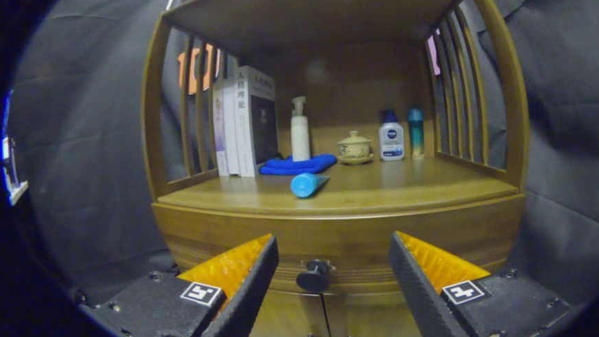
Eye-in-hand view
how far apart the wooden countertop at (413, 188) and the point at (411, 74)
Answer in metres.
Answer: 0.473
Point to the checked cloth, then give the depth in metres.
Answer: can't see any checked cloth
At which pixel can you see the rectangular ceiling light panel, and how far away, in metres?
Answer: not in this picture
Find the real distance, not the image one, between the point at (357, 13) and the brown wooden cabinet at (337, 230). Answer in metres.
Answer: 0.464
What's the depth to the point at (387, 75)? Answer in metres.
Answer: 0.565
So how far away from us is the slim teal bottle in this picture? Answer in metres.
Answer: 0.554
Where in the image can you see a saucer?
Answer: (356, 161)
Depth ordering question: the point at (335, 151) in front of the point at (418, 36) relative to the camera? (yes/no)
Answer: no
